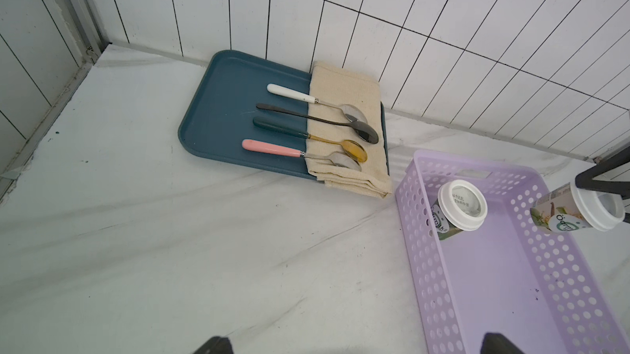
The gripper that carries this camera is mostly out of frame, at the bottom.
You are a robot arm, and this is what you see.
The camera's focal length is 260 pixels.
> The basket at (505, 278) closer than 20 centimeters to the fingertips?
no
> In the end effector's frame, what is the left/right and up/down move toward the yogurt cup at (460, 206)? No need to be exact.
16 centimeters right / 9 centimeters down
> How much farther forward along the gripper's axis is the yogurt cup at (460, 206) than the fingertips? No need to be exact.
roughly 26 centimeters
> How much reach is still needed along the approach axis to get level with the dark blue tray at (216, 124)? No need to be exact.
roughly 33 centimeters
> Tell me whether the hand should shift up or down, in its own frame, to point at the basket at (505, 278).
down
